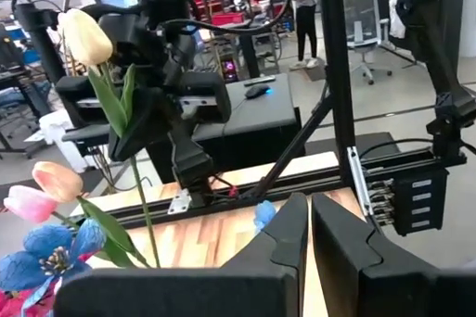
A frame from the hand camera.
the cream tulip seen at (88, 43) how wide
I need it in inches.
The cream tulip seen at (88, 43): about 1.2 inches.
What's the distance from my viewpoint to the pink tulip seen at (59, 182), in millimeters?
Roughly 293 millimeters from the viewpoint.
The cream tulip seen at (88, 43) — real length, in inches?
I make the cream tulip seen at (88, 43) about 2.0 inches.
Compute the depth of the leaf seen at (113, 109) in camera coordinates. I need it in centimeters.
The leaf seen at (113, 109) sits about 28.6 centimeters away.
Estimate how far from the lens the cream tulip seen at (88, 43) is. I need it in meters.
Its depth is about 0.253 meters.
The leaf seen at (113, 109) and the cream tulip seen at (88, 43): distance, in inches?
approx 2.4 inches
